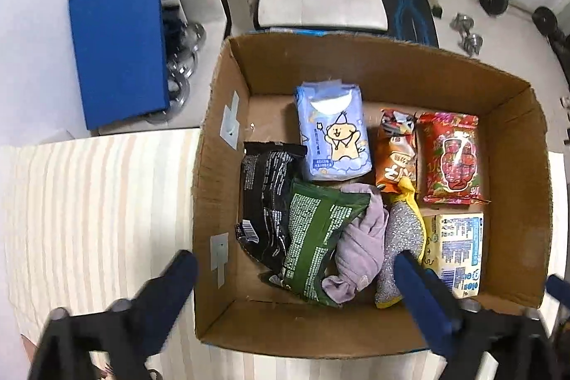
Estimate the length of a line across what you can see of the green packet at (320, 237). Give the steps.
True size ~ 10.8 cm
Edge pixels: (307, 301), (332, 186)
Size in pixels = sqrt((332 - 307)**2 + (301 - 186)**2) = 118 px
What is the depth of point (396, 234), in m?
0.23
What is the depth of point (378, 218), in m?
0.23
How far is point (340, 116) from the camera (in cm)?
24.9
